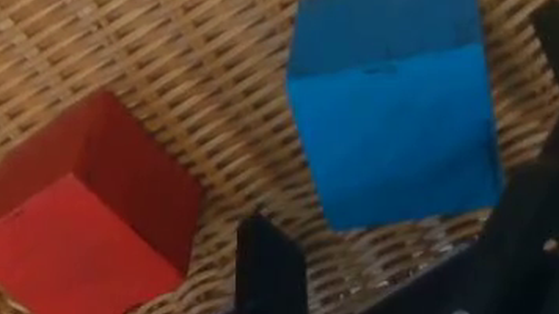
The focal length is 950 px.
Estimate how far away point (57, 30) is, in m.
0.295
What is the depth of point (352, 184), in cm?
25.9
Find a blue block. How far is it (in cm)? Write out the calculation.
Position in the image: (387, 66)
Edge pixels: (294, 113), (488, 83)
Size in the image = √((488 - 294)² + (113 - 83)²) = 196 px
True size ≈ 4.9 cm
Distance = focal length · true size / size in the image = 950 · 4.9 / 196 = 23.8 cm
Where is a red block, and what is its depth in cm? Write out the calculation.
Position in the image: (82, 226)
Edge pixels: (13, 296), (162, 153)
Size in the image = √((162 - 13)² + (296 - 153)²) = 207 px
True size ≈ 6.5 cm
Distance = focal length · true size / size in the image = 950 · 6.5 / 207 = 29.8 cm
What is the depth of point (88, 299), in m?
0.292
